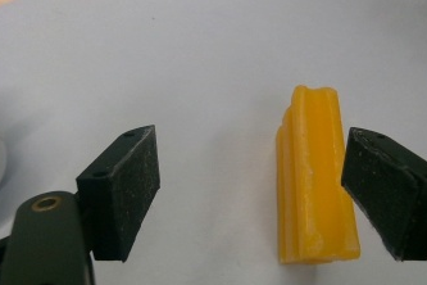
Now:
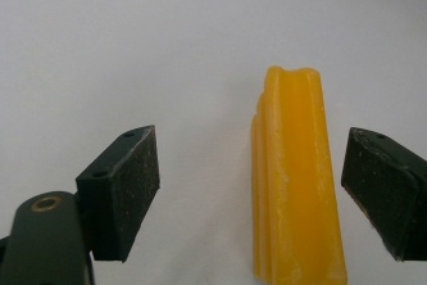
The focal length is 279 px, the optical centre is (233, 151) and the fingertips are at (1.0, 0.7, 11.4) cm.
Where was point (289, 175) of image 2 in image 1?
[313, 169]
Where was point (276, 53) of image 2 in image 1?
[299, 76]
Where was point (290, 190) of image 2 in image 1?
[314, 180]
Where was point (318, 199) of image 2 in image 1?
[337, 188]
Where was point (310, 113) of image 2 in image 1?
[330, 122]
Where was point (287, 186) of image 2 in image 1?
[312, 177]
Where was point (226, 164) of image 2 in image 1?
[253, 168]
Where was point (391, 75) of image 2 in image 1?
[399, 96]
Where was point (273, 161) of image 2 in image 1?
[300, 158]
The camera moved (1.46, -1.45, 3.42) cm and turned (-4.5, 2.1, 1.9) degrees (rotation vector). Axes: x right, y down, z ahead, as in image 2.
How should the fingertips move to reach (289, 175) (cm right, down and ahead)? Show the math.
In image 1: (313, 169)
Lens distortion: small
Without the rotation = (313, 169) rotated by (4.5, -2.1, -1.9) degrees = (302, 145)
Shift in y = 145 - 175 = -30 px
Pixels from centre = 145 - 151 = -6 px
Depth = (focal length × move down - pixels from centre × move ahead) / shift = (279 × (-1.45) - (-6) × 3.42) / (-30) = (-404.55 - (-20.52)) / (-30) = -384.03 / (-30) = 12.8 cm
Right of the camera = (x - centre x) × depth / focal length = (289 - 233) × 12.8 / 279 = 2.6 cm
Down from the camera = (y - centre y) × depth / focal length = (175 - 151) × 12.8 / 279 = 1.1 cm
From the fingertips = (right, down, depth) - fingertips = (2.6, 1.1, 12.8) - (1.0, 0.7, 11.4) = (1.6, 0.4, 1.4) cm
Between the fingers? maybe
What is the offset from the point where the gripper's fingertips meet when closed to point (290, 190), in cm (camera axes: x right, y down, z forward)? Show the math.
In image 1: (314, 180)
Lens distortion: small
Without the rotation = (314, 180) rotated by (4.5, -2.1, -1.9) degrees = (303, 155)
Shift in y = 155 - 190 = -35 px
Pixels from centre = 155 - 151 = 4 px
Depth = (focal length × move down - pixels from centre × move ahead) / shift = (279 × (-1.45) - 4 × 3.42) / (-35) = (-404.55 - 13.68) / (-35) = -418.23 / (-35) = 11.9 cm
Right of the camera = (x - centre x) × depth / focal length = (290 - 233) × 11.9 / 279 = 2.4 cm
Down from the camera = (y - centre y) × depth / focal length = (190 - 151) × 11.9 / 279 = 1.7 cm
From the fingertips = (right, down, depth) - fingertips = (2.4, 1.7, 11.9) - (1.0, 0.7, 11.4) = (1.4, 1.0, 0.5) cm
Between the fingers? maybe
